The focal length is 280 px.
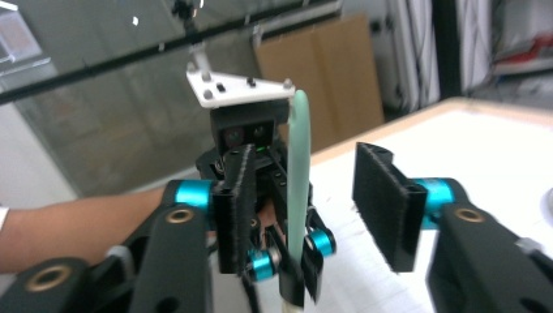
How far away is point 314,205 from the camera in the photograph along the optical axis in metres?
0.451

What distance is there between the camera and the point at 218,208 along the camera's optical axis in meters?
0.075

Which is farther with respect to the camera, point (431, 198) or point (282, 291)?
point (282, 291)

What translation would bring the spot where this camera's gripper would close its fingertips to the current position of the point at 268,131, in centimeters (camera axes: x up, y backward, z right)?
(2.5, -9.6, -1.5)

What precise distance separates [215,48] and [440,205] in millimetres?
2129

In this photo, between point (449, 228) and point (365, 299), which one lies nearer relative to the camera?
point (449, 228)

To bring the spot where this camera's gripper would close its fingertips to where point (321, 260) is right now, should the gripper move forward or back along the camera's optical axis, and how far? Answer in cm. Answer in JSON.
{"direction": "forward", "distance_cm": 3.4}

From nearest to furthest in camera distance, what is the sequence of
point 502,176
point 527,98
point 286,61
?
1. point 502,176
2. point 286,61
3. point 527,98

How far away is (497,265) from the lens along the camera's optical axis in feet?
0.160

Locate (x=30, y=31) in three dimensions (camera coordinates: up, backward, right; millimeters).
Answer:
(809, -1835, -1598)

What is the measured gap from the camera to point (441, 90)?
128.7cm

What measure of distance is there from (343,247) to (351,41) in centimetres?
153.2

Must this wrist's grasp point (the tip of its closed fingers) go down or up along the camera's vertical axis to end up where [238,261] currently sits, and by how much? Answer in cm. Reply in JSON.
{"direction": "down", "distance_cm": 2.3}

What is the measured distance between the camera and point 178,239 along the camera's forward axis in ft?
0.199

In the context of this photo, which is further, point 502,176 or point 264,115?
point 502,176

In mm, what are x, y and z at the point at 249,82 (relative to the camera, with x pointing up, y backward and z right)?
(51, -198, -18)

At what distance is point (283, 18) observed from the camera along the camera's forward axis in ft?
5.814

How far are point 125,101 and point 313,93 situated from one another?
1386mm

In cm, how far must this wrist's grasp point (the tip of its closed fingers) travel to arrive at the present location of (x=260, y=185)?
10.3

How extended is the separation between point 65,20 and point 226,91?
7.640 ft

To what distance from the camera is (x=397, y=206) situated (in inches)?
2.91

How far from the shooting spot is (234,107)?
0.641 feet

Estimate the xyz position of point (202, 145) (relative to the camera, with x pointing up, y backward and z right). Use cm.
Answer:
(8.8, -232.2, -59.9)

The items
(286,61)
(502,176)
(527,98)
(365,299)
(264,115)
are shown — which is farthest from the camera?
(527,98)

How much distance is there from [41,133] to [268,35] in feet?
5.639

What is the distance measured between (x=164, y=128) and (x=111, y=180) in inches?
23.06

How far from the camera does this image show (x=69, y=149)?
2055mm
